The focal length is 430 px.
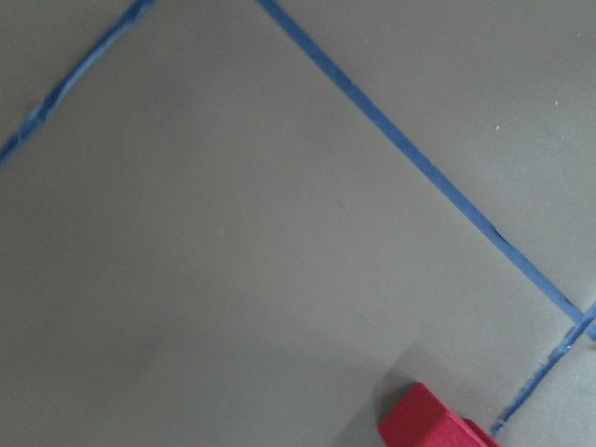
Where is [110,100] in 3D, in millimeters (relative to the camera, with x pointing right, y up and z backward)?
(-128, 86, -294)

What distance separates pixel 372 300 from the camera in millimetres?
326

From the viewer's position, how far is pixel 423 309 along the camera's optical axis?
1.086ft

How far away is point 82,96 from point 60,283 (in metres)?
0.129

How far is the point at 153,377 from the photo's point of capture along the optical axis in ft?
1.023

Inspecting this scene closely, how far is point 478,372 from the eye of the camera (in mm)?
339

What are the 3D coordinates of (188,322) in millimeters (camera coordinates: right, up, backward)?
(-79, -70, -312)

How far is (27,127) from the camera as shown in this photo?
28.9 centimetres

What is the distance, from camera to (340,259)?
32.1 cm

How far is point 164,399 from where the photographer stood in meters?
0.314

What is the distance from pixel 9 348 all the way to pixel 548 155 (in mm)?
418

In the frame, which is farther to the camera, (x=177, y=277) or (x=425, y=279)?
(x=425, y=279)

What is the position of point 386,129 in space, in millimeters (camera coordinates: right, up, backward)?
(64, 70, -316)

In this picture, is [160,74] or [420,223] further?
[420,223]

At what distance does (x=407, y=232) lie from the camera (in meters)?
0.325

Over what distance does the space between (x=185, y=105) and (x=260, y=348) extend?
0.182 metres

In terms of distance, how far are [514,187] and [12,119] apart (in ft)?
1.186

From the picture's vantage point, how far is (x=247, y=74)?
30.3 cm

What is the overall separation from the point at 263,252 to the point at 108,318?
11.8cm

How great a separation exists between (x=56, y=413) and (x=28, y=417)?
0.019 meters

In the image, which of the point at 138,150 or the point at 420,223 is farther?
the point at 420,223
